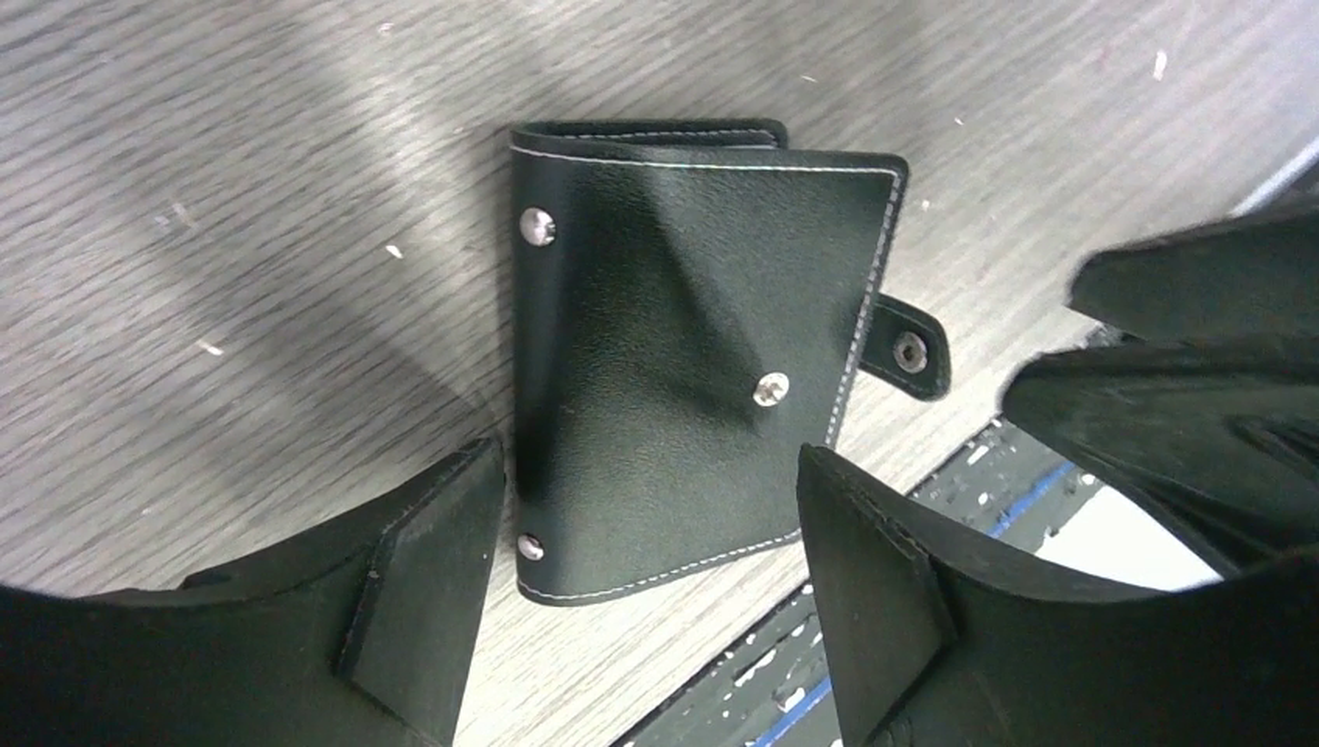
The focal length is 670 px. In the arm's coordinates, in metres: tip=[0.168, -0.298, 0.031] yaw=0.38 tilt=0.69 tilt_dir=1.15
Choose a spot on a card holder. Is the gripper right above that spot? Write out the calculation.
Card holder: pixel (702, 237)
Going straight down, the gripper lands at: (645, 458)
Gap right in the picture ≈ 0.008 m
Gap up in the picture ≈ 0.050 m
Picture right, in the arm's axes = (cos(yaw), sin(yaw)) = (cos(0.38), sin(0.38)) = (0.929, 0.371)
Picture up, in the arm's axes = (-sin(yaw), cos(yaw)) = (-0.371, 0.929)
Move = gap right × picture right + gap up × picture up = 0.008 × (0.929, 0.371) + 0.050 × (-0.371, 0.929) = (-0.011, 0.049) m
New position = tip + move = (0.168, -0.298) + (-0.011, 0.049) = (0.157, -0.249) m
Distance to move = √((-0.011)² + 0.049²) = 0.050 m
Lined up (within 0.02 m)? 0.050 ≥ 0.02, so no
